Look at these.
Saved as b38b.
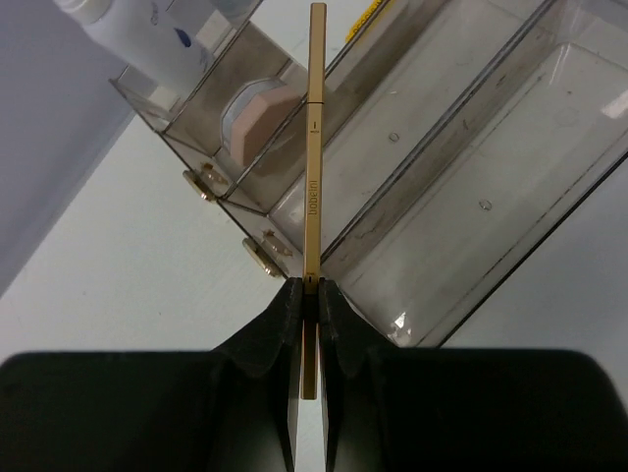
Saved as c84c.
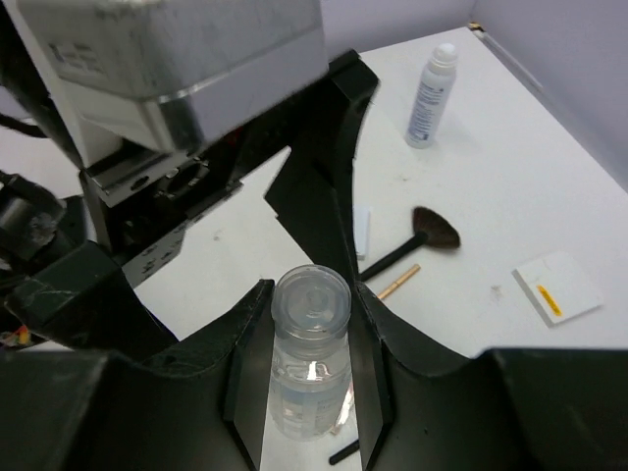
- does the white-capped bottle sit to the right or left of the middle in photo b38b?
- left
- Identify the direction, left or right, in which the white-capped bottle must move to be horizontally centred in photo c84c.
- left
